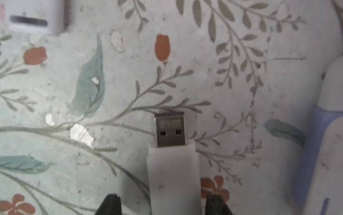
From where the picture was taken, the small white usb drive located at (173, 184) is about 3.9 inches away.
Along the camera's viewing axis, point (253, 173) is 4.2 inches out.
From the viewpoint of this photo, point (103, 38) is 3.4 inches away.
The range from the camera to point (21, 187) is 4.2 inches.
